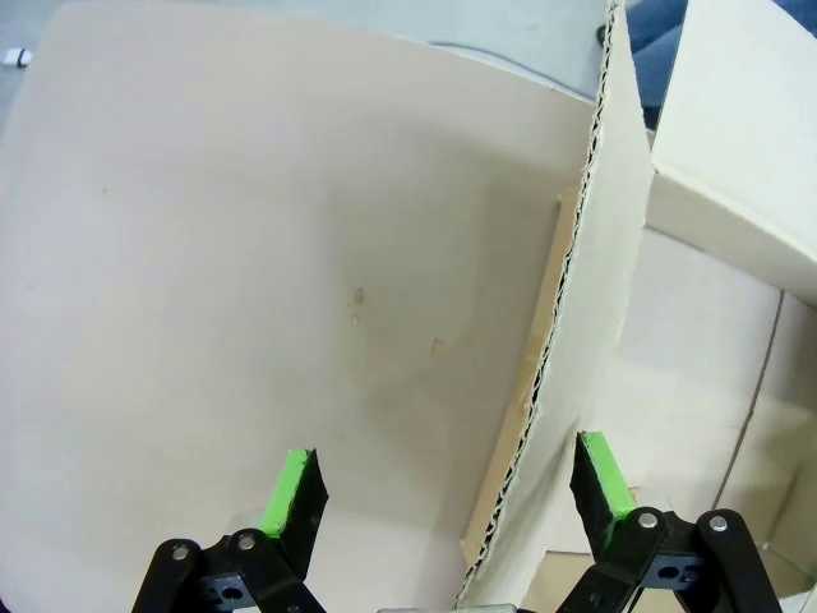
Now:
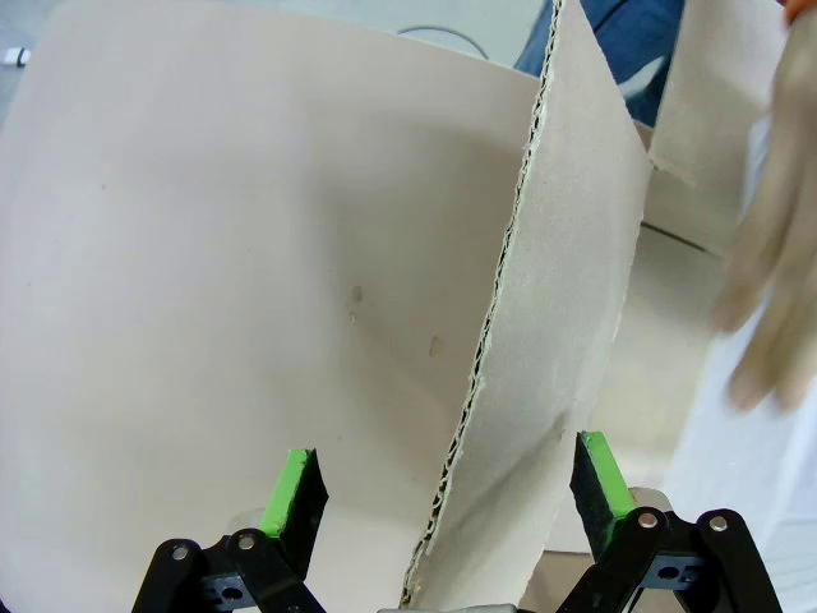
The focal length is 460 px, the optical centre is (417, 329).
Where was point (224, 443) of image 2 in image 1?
[224, 444]
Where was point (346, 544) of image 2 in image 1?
[345, 545]
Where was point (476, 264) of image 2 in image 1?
[477, 268]
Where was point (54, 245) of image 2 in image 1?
[55, 245]
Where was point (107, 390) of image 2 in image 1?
[108, 389]
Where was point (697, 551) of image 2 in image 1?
on the gripper
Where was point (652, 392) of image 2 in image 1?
[650, 396]
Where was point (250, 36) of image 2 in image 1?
[253, 37]
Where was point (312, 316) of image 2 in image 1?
[313, 317]
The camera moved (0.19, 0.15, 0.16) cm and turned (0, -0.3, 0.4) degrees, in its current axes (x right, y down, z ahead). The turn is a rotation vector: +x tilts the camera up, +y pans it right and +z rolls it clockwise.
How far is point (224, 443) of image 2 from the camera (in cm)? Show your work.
Match in image 1: (224, 444)
Lens distortion: too large to triangulate
Estimated depth ≈ 28.0 cm
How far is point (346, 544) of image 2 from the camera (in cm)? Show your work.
Match in image 1: (345, 545)
Lens distortion: too large to triangulate
Estimated depth ≈ 29.9 cm
